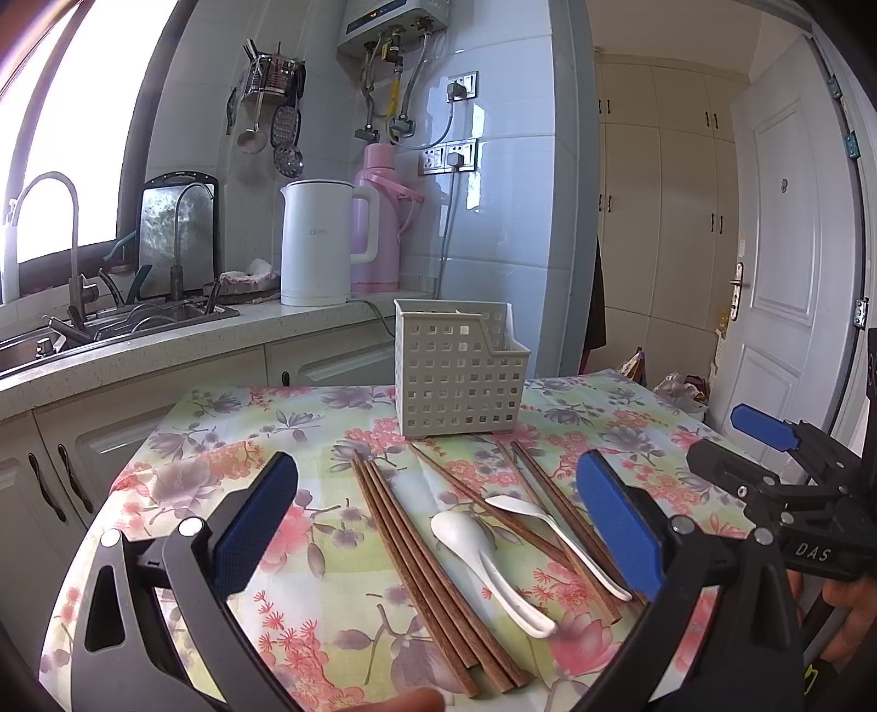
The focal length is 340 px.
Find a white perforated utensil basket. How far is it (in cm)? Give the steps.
Location: (461, 364)
Endpoints: (395, 369), (526, 369)
Size in the image = 526 - 395 = 131 px
True size: about 14.7 cm
Depth = focal length * true size / size in the image = 340 * 14.7 / 131 = 38.2 cm
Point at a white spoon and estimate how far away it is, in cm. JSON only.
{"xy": [455, 530], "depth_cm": 23.6}
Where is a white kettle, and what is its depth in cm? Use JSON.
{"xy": [315, 273], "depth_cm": 59.9}
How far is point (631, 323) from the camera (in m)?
2.099
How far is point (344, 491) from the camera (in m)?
0.289
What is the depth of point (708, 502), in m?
0.258
